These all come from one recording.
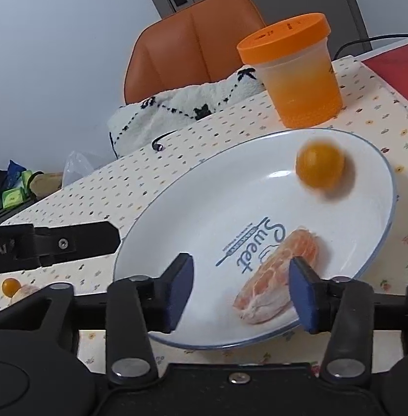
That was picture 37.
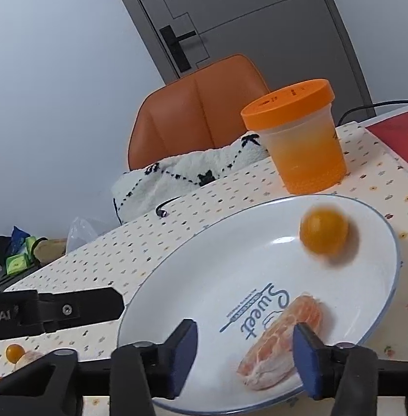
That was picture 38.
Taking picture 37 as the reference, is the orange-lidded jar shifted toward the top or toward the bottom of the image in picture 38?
toward the bottom
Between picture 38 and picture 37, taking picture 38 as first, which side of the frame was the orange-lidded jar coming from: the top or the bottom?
the bottom
